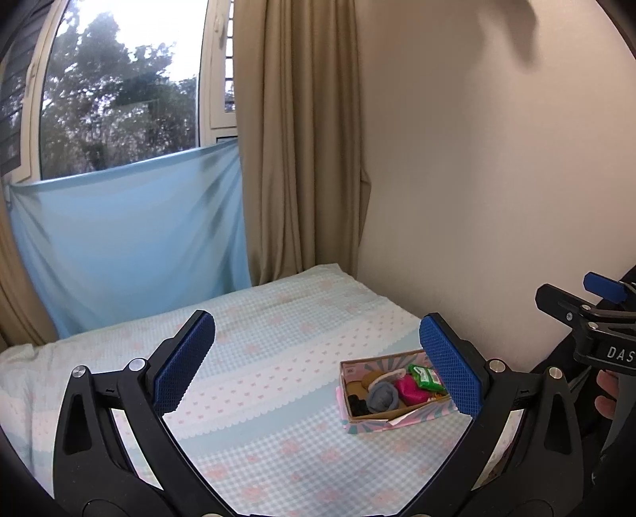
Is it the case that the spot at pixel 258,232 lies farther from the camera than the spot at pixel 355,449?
Yes
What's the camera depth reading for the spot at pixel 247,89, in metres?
0.765 m
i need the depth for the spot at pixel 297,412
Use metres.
0.486 m
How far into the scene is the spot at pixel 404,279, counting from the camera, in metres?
1.014 m
